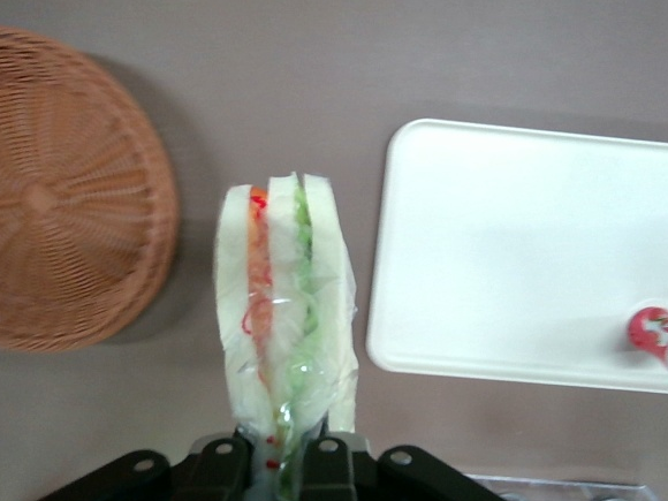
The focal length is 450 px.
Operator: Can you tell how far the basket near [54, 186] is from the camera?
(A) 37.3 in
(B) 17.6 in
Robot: (B) 17.6 in
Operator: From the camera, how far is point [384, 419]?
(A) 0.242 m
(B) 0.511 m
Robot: (B) 0.511 m
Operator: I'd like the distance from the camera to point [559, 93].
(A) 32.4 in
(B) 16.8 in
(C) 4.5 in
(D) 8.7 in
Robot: (B) 16.8 in
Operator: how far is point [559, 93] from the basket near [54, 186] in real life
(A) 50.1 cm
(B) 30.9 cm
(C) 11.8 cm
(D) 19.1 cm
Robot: (A) 50.1 cm
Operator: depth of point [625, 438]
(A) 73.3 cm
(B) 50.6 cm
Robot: (B) 50.6 cm
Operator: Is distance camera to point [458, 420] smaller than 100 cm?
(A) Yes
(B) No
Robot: (A) Yes
